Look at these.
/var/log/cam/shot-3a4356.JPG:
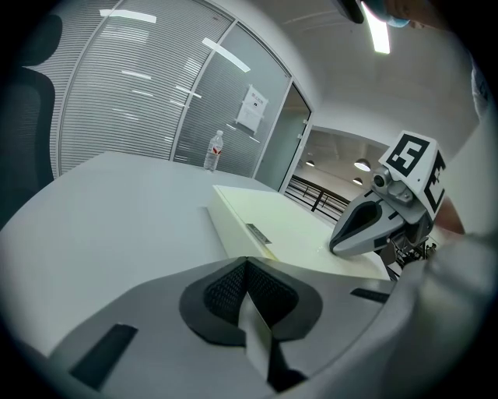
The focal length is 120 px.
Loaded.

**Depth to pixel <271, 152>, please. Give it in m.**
2.36 m

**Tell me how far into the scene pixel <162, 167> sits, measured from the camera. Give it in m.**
0.39 m

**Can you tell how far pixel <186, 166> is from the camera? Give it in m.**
0.54 m

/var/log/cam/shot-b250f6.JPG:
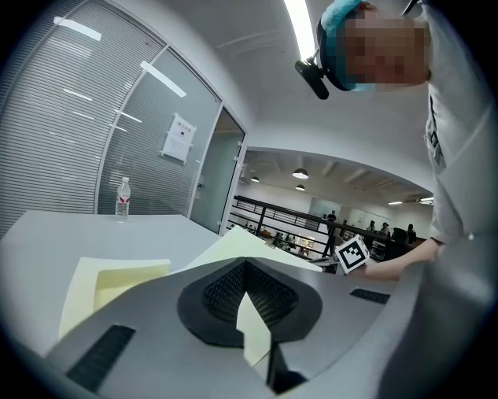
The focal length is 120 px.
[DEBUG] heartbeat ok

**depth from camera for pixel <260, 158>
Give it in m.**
5.20 m

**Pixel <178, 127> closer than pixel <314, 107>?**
Yes

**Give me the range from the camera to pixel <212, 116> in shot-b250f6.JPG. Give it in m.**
1.42 m

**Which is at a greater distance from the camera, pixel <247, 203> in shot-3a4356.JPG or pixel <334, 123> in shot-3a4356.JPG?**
Pixel <334, 123> in shot-3a4356.JPG

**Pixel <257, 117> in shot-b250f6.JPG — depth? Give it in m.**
2.41 m

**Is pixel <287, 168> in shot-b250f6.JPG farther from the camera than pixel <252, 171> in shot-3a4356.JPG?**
Yes

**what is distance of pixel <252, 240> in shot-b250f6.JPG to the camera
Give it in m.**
0.38 m

